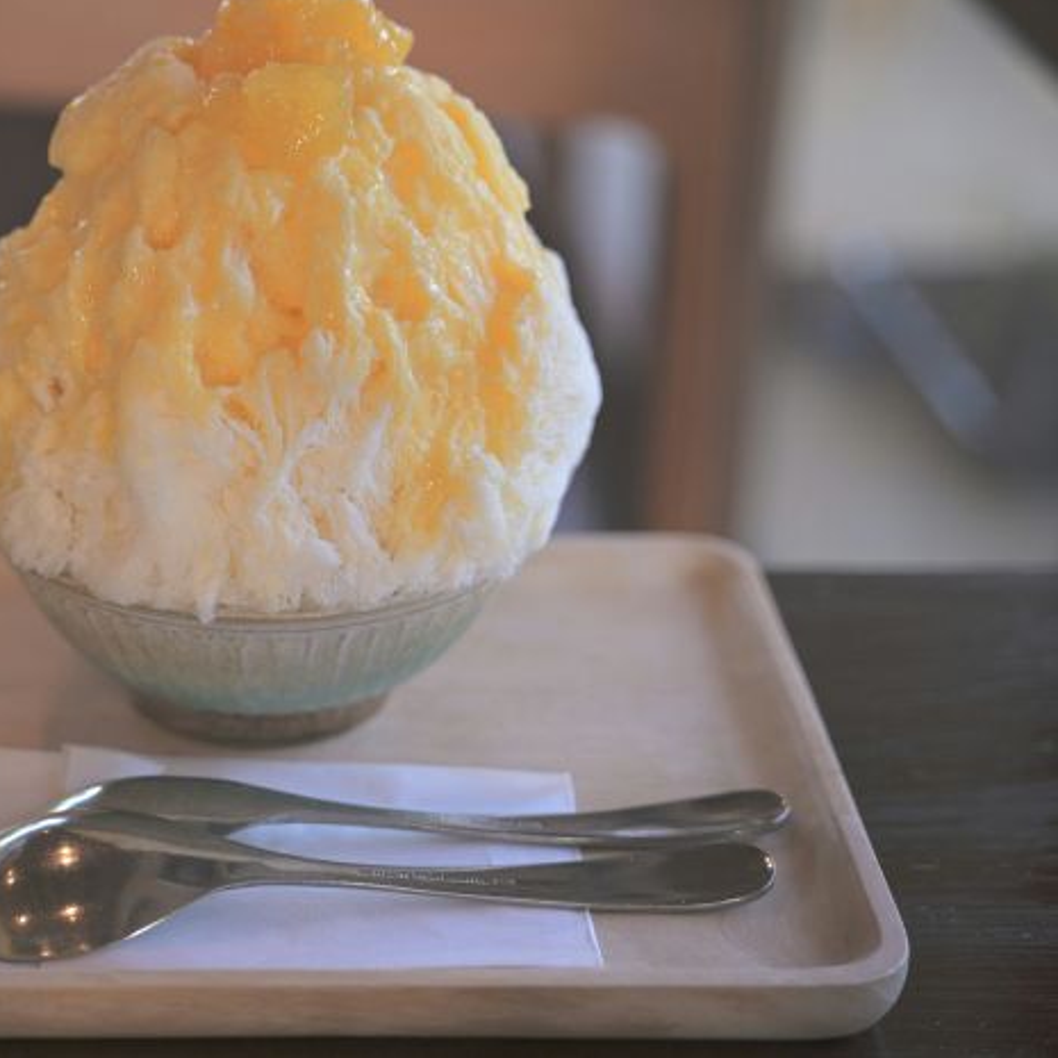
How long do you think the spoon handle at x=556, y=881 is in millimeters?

120mm.

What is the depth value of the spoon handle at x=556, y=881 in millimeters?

620mm.

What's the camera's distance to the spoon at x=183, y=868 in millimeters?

614mm.

